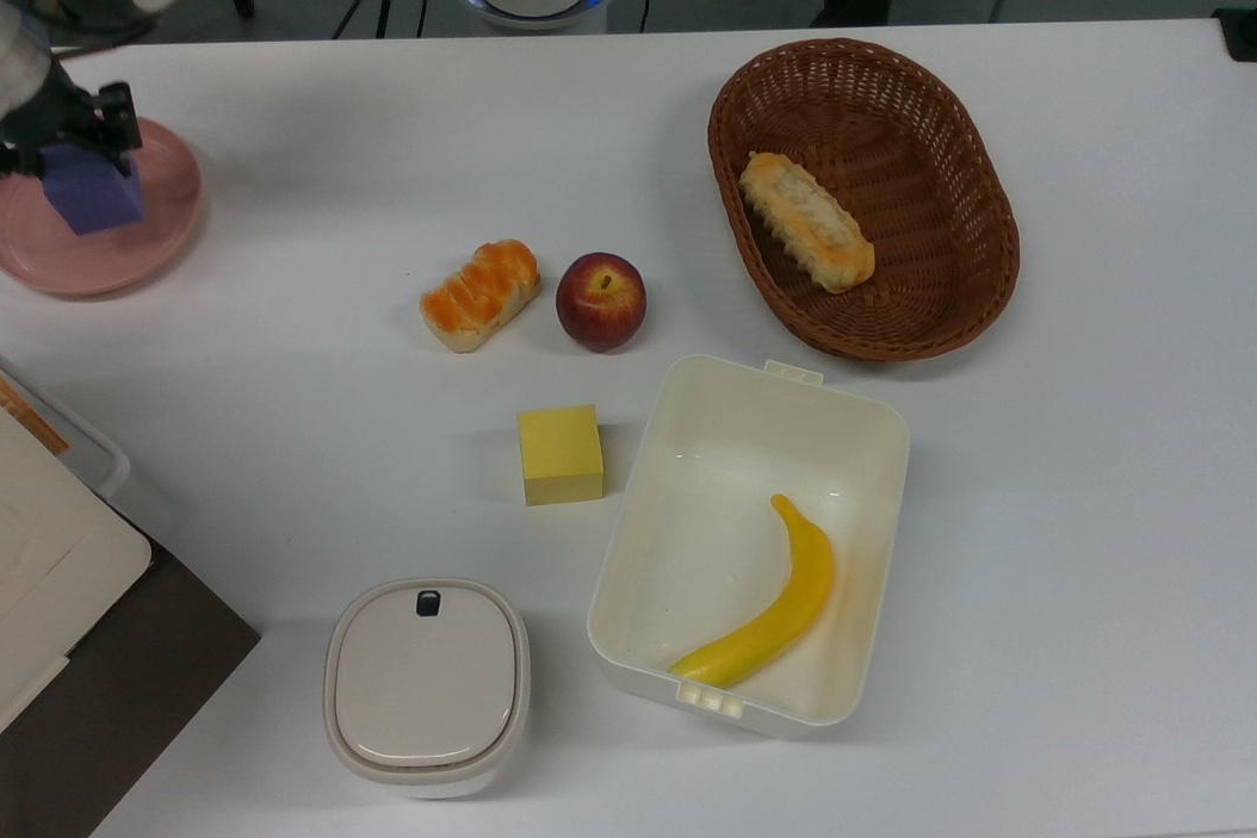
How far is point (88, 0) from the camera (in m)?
0.641
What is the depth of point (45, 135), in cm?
78.0
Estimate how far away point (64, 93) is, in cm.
77.6
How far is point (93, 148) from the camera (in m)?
0.848
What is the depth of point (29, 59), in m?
0.712
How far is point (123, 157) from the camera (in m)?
0.891
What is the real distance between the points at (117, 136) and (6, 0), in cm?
18.7
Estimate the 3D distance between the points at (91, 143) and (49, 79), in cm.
9.2
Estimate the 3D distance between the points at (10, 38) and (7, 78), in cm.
2.8
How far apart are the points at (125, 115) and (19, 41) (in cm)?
12.6
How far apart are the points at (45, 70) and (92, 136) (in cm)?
11.8
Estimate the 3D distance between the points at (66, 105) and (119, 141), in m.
0.085
